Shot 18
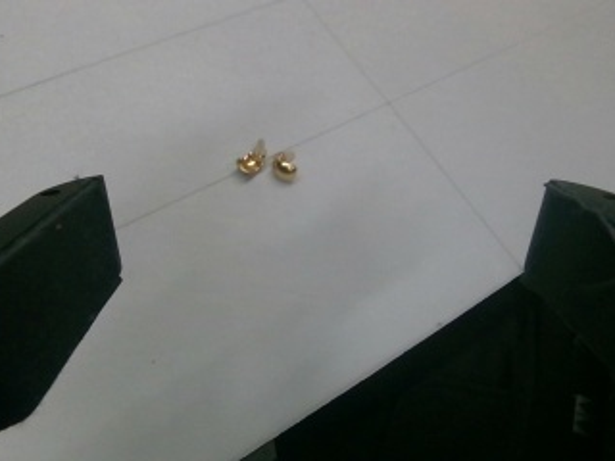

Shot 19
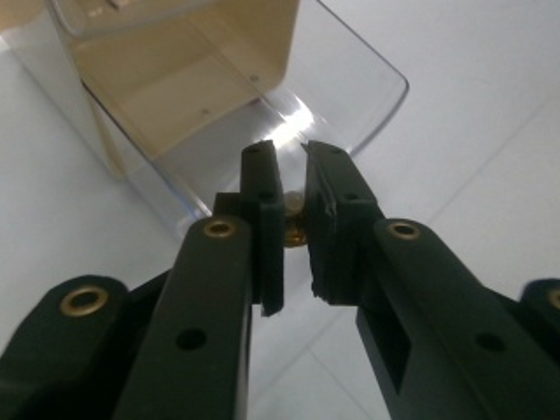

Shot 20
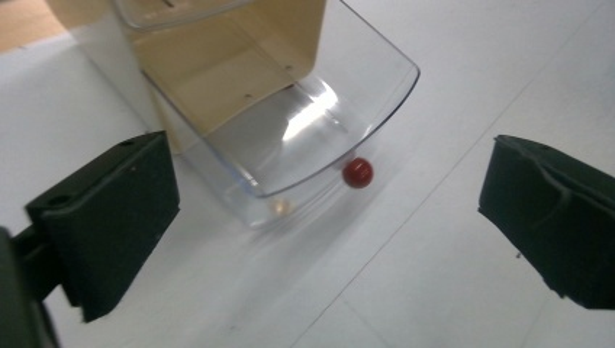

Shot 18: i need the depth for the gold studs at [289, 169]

7.7 in

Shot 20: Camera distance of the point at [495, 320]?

7.2 in

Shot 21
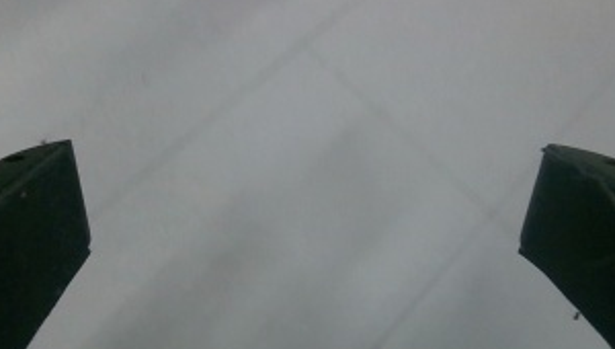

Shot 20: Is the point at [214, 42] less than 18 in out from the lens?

yes

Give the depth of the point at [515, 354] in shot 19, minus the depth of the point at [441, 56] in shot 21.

-4.9 in

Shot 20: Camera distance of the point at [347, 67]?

9.4 in

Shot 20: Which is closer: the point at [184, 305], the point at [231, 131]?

the point at [184, 305]

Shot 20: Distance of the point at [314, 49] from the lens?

9.1 in

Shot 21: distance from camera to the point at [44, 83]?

6.0 in

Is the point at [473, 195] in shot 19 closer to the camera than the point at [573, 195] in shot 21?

no

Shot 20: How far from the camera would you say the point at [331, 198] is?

8.3 in

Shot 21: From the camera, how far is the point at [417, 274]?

5.7 in

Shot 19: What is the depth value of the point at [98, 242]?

7.8 in

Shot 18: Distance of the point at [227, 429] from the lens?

6.0 in

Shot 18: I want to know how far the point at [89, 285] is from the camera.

3.1 in

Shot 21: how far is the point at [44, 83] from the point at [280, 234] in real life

3.9 in

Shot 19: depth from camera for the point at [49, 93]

8.8 in

